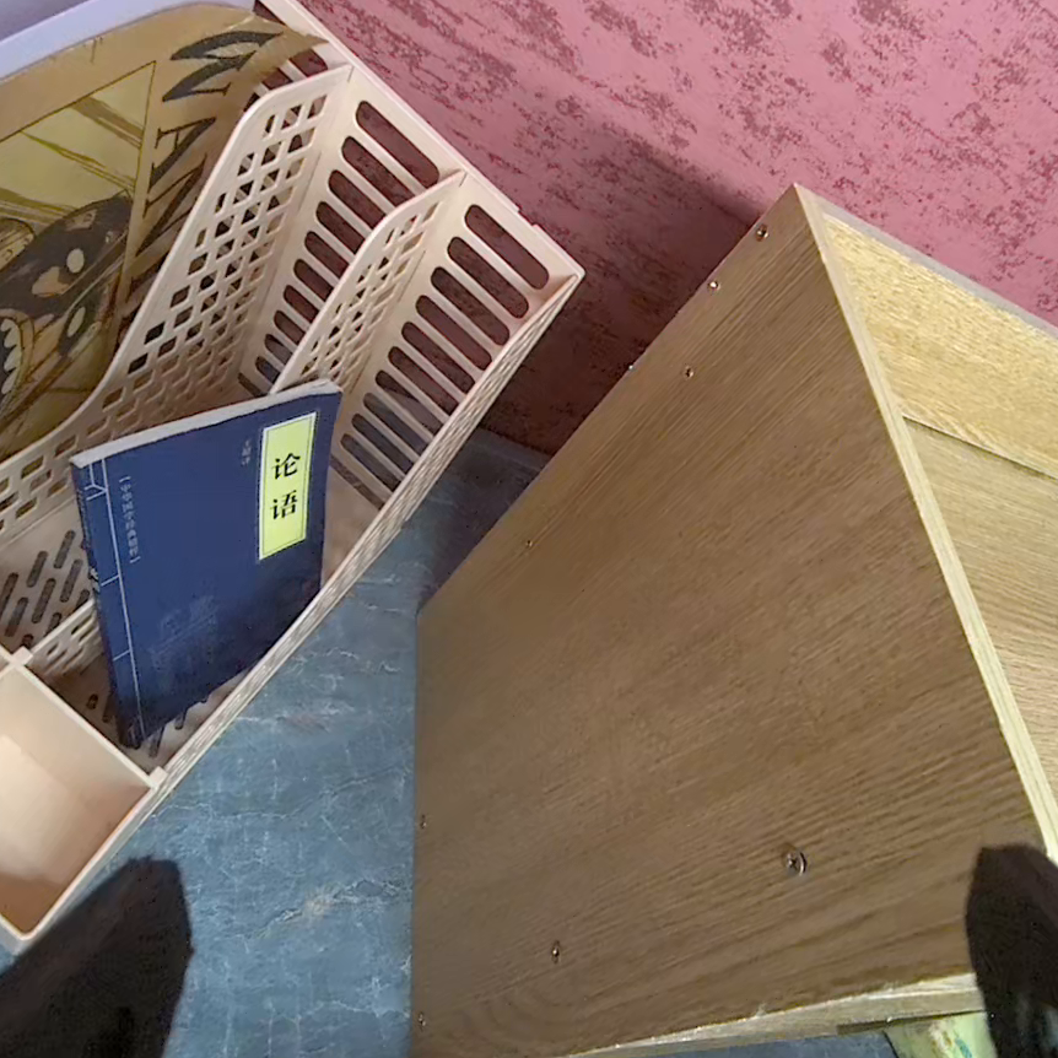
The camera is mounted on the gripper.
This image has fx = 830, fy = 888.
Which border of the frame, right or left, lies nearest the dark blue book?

left

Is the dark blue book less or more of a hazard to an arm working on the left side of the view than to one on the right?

more

